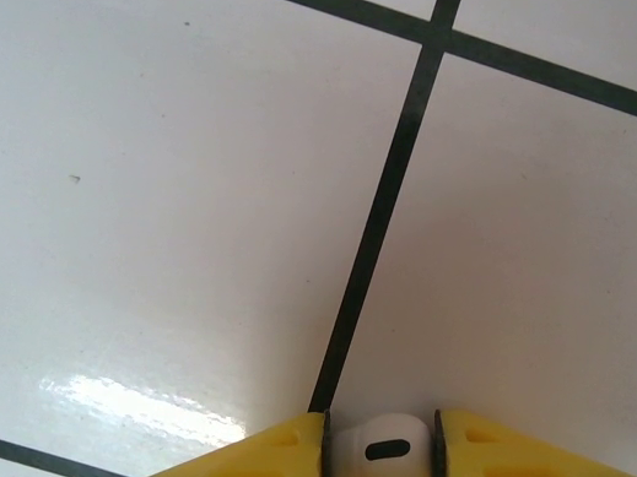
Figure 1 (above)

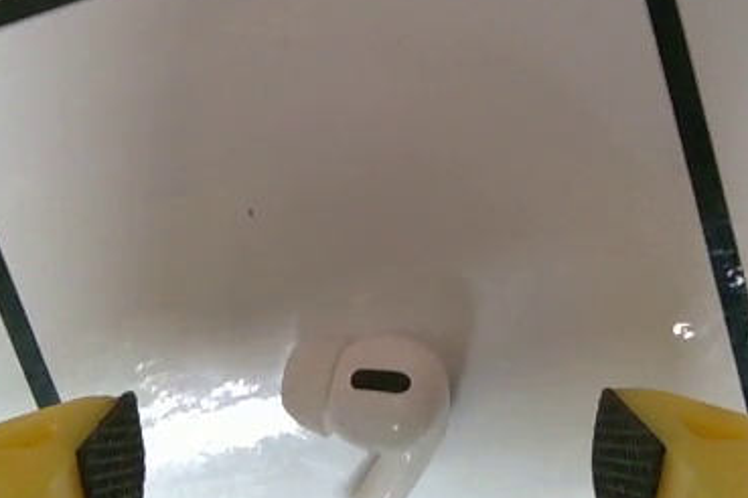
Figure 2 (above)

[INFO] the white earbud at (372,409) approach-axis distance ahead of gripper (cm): 1.4
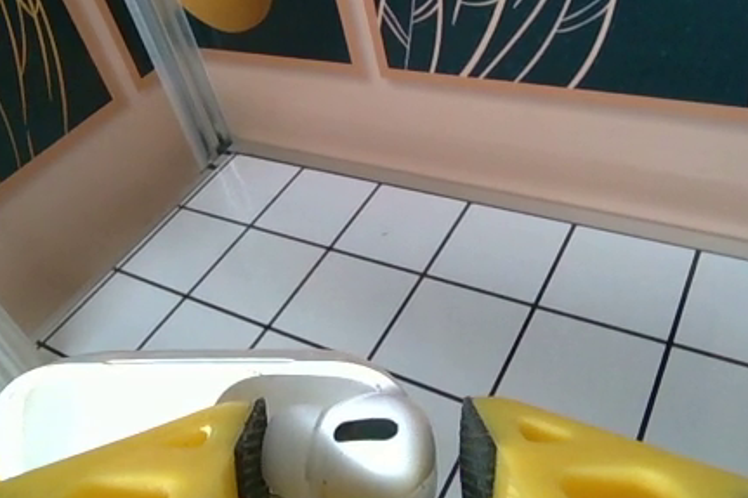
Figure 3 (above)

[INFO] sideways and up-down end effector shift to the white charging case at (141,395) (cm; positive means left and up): [3.1, 0.3]
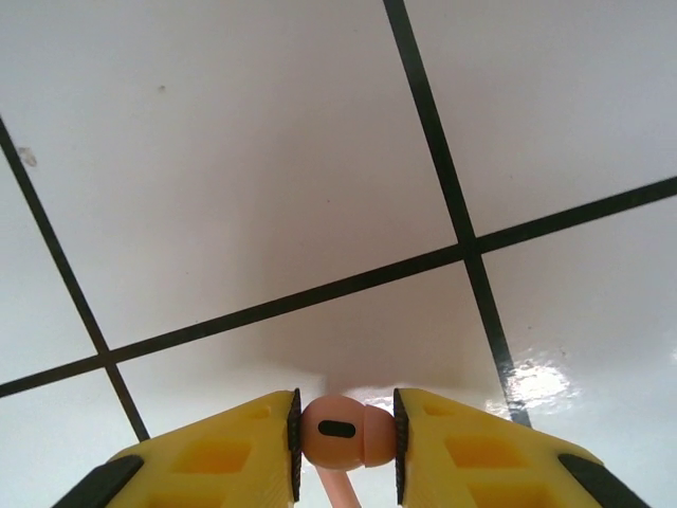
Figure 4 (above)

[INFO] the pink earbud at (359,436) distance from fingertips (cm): 0.6
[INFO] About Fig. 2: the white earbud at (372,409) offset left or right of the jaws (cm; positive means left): -0.1
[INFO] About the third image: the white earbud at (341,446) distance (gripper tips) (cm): 0.6
